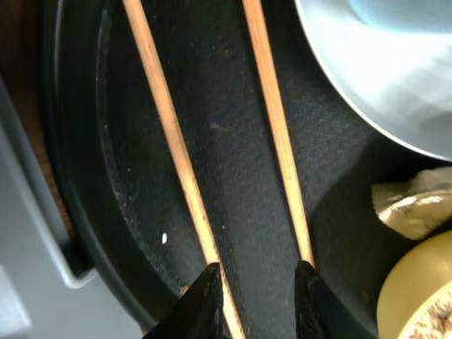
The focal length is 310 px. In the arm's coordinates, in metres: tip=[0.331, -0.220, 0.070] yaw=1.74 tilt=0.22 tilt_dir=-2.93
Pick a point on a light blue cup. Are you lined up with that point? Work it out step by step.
Light blue cup: pixel (404, 15)
Where the gripper would land: (261, 200)
Error right in the picture ≈ 0.064 m
Error up in the picture ≈ 0.092 m
Picture right, in the arm's axes = (cos(yaw), sin(yaw)) = (cos(1.74), sin(1.74)) = (-0.168, 0.986)
Picture up, in the arm's axes = (-sin(yaw), cos(yaw)) = (-0.986, -0.168)
Move = error right × picture right + error up × picture up = 0.064 × (-0.168, 0.986) + 0.092 × (-0.986, -0.168) = (-0.101, 0.048) m
New position = tip + move = (0.331, -0.220) + (-0.101, 0.048) = (0.230, -0.172) m
Length of the move = √((-0.101)² + 0.048²) = 0.112 m
Lined up (within 0.02 m)? 0.112 ≥ 0.02, so no
